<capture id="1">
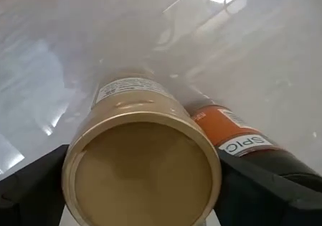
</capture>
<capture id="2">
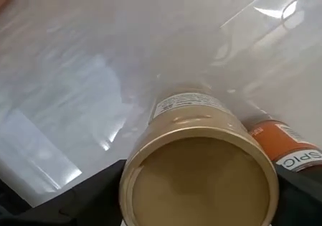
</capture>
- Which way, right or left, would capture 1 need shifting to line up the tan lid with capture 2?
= right
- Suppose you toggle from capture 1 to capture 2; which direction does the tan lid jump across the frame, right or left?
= right
